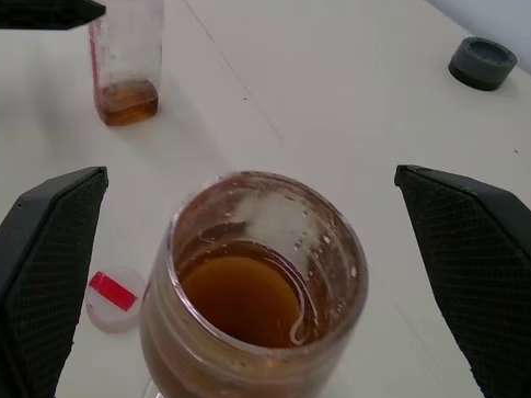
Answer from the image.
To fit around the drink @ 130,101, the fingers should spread 5.6cm.
